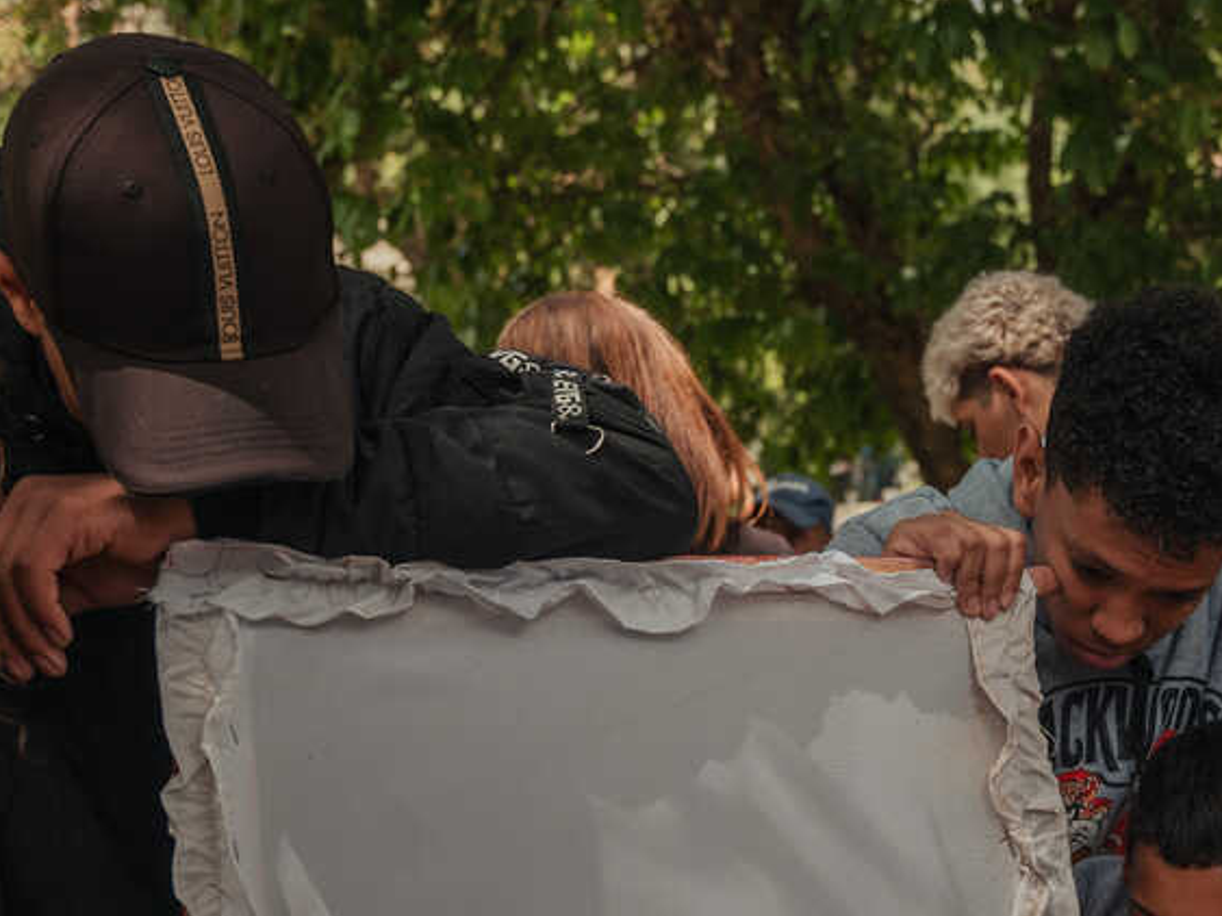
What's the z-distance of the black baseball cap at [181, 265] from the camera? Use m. Approximately 1.63 m
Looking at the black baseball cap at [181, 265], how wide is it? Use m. Approximately 0.17 m
